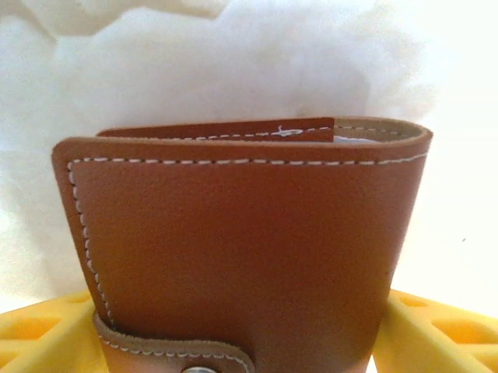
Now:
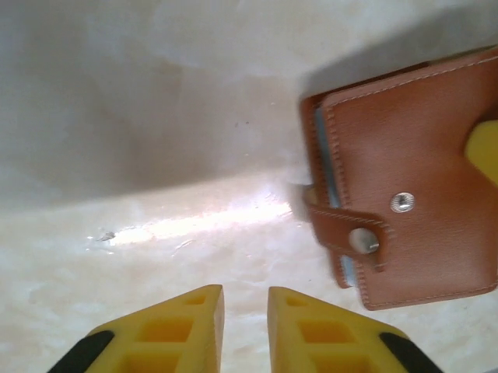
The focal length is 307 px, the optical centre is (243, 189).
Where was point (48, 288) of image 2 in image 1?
out of view
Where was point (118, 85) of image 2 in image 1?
out of view
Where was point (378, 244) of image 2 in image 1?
moved
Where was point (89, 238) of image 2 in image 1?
out of view
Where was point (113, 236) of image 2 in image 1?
out of view
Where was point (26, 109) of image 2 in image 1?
out of view
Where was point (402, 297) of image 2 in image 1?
out of view
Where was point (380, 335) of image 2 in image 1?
on the gripper
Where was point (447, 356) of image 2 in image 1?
out of view
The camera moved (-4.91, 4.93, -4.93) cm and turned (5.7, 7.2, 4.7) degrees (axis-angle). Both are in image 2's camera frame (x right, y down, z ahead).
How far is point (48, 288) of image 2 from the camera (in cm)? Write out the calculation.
Same point in image 1: out of view, so can't triangulate
Depth ≈ 13.3 cm
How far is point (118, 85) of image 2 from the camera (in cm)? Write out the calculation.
Same point in image 1: out of view, so can't triangulate
Depth ≈ 11.2 cm
